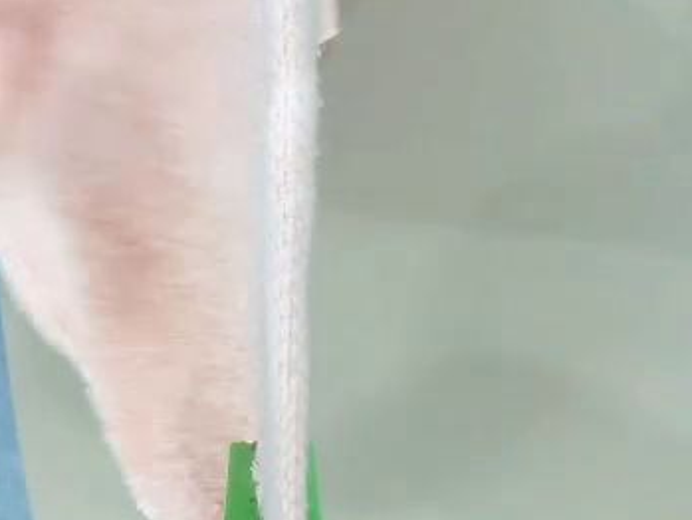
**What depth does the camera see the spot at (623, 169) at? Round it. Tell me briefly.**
Close to 48 cm.

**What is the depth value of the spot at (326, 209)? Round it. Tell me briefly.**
51 cm from the camera.

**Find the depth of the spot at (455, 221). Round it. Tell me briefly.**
Around 50 cm.

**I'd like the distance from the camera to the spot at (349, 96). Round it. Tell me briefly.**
49 cm from the camera.

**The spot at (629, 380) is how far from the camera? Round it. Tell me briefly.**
51 cm.

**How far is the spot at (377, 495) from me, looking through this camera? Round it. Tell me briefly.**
It's about 55 cm away.

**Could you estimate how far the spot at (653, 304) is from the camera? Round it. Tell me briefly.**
The spot at (653, 304) sits about 49 cm away.

